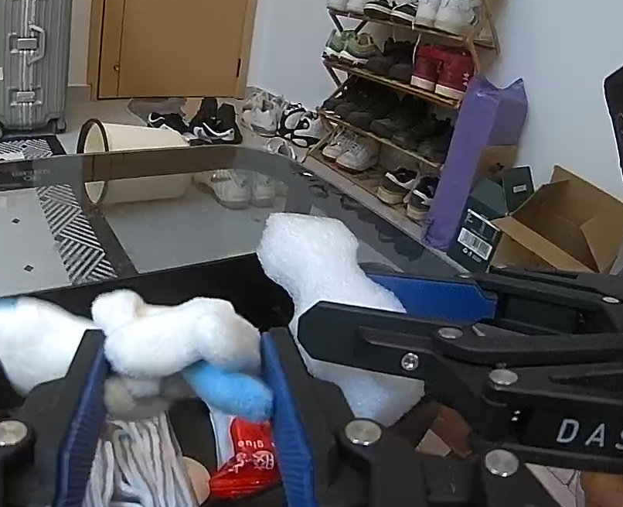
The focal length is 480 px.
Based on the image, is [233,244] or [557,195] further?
[557,195]

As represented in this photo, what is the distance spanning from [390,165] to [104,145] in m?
1.183

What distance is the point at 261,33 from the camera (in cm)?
247.4

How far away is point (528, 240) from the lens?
120.0cm

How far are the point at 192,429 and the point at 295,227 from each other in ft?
0.353

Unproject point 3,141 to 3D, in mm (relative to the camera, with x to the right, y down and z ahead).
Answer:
(-1132, -417, 1465)

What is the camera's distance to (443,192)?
4.936 ft

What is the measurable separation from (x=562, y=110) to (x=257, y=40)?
177.0 centimetres

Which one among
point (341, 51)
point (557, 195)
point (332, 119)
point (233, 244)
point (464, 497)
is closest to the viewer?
point (464, 497)

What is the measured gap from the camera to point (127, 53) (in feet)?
6.936

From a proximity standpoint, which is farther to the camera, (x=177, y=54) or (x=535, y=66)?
(x=177, y=54)

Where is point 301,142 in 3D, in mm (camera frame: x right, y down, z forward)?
(-37, -483, 2061)

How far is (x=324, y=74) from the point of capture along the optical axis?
86.80 inches

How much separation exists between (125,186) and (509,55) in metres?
1.492

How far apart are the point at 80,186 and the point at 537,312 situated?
44.0 cm

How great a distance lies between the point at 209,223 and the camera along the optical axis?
446 mm

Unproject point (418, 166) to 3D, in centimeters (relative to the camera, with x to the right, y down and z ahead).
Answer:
(40.8, -31.1, 173.0)

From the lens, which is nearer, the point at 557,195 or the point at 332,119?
the point at 557,195

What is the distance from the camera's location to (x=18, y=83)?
1.431 meters

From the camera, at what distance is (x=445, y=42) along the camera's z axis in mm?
1459

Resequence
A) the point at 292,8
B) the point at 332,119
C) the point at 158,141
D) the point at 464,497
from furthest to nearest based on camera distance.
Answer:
the point at 292,8 > the point at 332,119 > the point at 158,141 > the point at 464,497

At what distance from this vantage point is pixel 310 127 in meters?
2.039

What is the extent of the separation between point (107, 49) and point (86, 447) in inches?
94.83
